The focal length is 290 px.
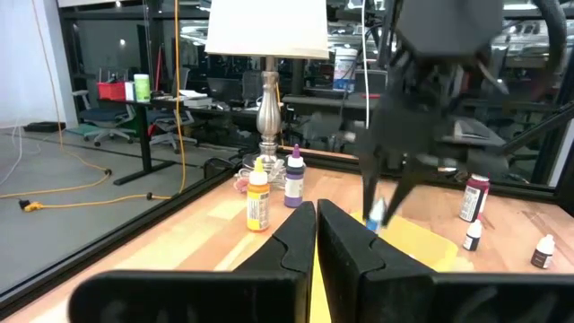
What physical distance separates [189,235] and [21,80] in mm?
3616

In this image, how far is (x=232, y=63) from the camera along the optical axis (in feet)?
8.152

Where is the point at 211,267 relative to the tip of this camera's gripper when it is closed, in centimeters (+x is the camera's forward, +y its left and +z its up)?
(26.6, 11.2, -11.5)

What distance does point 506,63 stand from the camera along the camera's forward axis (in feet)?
7.874

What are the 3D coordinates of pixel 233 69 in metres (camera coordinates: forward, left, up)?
(2.505, 0.484, 0.821)

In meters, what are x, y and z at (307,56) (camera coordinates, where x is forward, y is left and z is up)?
(0.594, -0.036, 0.220)

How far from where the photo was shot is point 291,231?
0.076 m

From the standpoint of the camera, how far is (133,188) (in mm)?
2168

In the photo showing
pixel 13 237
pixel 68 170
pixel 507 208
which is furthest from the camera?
pixel 68 170

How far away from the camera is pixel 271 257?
0.063 m

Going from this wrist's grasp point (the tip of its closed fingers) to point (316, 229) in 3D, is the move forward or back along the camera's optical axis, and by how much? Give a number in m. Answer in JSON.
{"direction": "back", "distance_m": 0.026}

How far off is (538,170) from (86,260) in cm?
254.7

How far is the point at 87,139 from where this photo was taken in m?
3.125

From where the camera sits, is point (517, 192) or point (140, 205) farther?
point (140, 205)

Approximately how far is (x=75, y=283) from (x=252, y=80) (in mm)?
1823

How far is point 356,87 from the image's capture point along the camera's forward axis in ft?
4.154

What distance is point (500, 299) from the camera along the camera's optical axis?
3.5cm

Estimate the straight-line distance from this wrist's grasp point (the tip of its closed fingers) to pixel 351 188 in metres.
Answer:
0.575

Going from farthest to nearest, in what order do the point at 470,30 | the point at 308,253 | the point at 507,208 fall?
the point at 507,208 > the point at 470,30 > the point at 308,253

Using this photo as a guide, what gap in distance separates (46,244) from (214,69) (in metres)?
1.737

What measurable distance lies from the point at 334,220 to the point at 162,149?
3224 millimetres

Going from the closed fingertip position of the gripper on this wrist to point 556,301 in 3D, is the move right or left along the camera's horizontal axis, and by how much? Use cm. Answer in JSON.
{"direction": "right", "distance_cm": 2.2}

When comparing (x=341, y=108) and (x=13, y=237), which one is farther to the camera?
(x=13, y=237)

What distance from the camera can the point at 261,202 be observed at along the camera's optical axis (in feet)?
1.481

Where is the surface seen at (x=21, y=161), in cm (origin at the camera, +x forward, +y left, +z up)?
(258.0, 241.3, 2.3)

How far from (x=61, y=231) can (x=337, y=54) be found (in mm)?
1755

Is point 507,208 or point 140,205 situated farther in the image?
point 140,205
